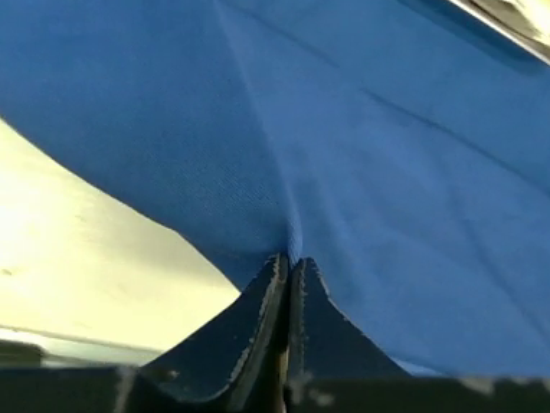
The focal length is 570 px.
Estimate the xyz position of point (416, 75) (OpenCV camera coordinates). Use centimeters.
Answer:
(11.5, -10.6, 45.2)

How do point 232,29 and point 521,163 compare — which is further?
point 521,163

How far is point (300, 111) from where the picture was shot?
414 millimetres

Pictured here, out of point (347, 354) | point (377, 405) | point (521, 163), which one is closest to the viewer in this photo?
point (377, 405)

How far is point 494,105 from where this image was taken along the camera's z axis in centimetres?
49.3

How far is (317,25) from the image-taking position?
16.04 inches

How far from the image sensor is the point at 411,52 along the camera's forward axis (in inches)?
17.51

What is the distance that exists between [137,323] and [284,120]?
0.587 ft

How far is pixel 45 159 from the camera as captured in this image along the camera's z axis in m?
0.359

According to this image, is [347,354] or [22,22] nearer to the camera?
[347,354]

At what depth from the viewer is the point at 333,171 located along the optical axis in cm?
43.0

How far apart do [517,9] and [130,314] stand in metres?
0.390

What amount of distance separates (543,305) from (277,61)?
33.9 cm

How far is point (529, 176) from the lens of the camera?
53.3 centimetres

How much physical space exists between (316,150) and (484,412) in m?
0.395

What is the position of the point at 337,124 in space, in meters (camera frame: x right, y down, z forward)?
(0.048, -0.063, 0.432)

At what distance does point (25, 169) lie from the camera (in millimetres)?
356

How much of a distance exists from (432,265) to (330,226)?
4.22 inches

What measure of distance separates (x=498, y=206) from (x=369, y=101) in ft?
0.563

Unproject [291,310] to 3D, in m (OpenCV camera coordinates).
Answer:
(0.003, 0.019, 0.105)

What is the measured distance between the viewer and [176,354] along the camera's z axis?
0.083 metres

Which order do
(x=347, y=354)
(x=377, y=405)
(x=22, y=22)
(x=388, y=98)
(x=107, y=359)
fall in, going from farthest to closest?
(x=388, y=98) → (x=107, y=359) → (x=22, y=22) → (x=347, y=354) → (x=377, y=405)

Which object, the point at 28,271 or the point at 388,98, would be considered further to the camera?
the point at 388,98
